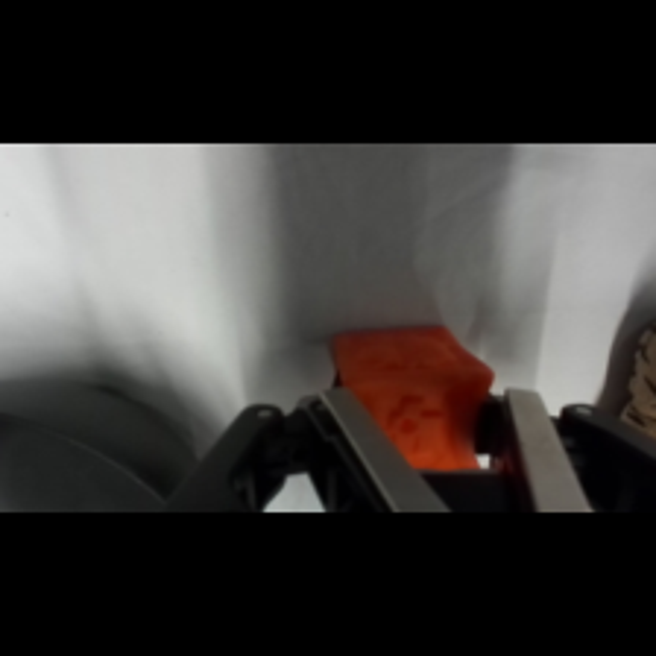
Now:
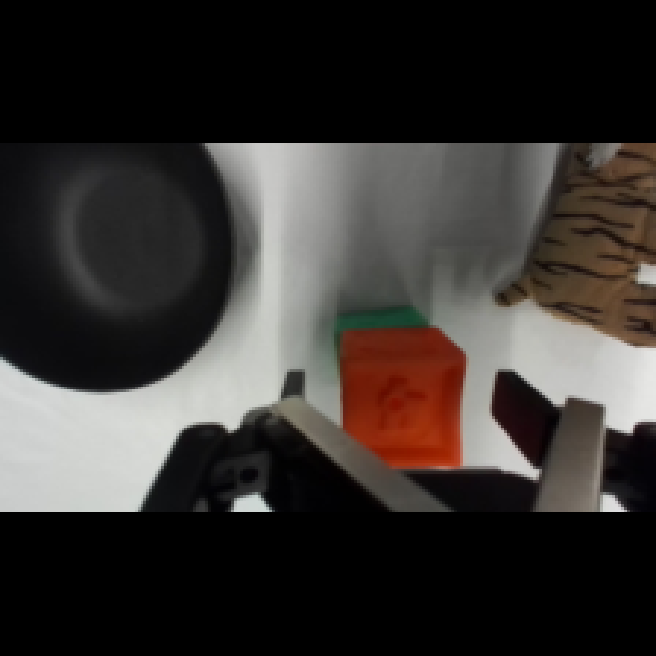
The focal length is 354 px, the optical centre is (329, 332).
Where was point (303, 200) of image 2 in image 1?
hidden
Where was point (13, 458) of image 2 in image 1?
out of view
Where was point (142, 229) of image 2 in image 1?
[88, 477]
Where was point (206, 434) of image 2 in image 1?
on the gripper
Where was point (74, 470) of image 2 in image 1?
out of view
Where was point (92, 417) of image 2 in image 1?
out of view
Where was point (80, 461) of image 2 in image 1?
out of view
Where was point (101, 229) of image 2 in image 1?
[33, 483]
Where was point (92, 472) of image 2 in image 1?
out of view
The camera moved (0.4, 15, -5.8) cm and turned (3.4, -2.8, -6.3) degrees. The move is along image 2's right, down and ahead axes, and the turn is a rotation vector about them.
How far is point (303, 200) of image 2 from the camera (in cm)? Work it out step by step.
Match in image 1: hidden, so can't triangulate
Depth by eye ≈ 24.1 cm
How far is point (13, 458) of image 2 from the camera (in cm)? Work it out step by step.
Match in image 1: out of view, so can't triangulate
Depth by eye ≈ 30.4 cm
